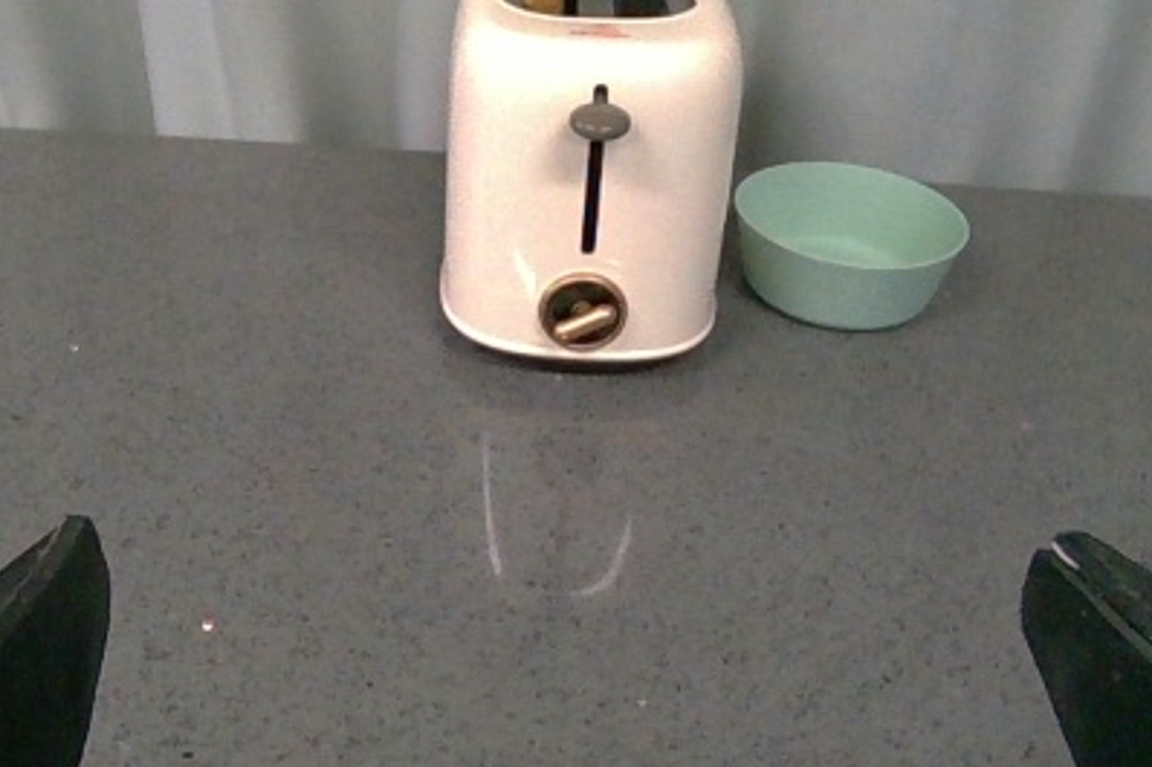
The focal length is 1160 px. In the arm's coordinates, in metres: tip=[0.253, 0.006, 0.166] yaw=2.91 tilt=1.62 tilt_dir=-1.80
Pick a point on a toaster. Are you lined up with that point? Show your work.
Toaster: pixel (591, 111)
Going straight down, the gripper lands: below the picture
Offset right in the picture ≈ 0.049 m
Offset up in the picture ≈ 0.369 m
Picture right, in the arm's axes = (cos(yaw), sin(yaw)) = (cos(2.91), sin(2.91)) = (-0.973, 0.230)
Picture up, in the arm's axes = (-sin(yaw), cos(yaw)) = (-0.230, -0.973)
Move = offset right × picture right + offset up × picture up = 0.049 × (-0.973, 0.230) + 0.369 × (-0.230, -0.973) = (-0.133, -0.348) m
Goal = tip + move = (0.253, 0.006) + (-0.133, -0.348) = (0.120, -0.342) m
Length of the move = √((-0.133)² + (-0.348)²) = 0.373 m
Lined up (within 0.02 m)? 0.373 ≥ 0.02, so no
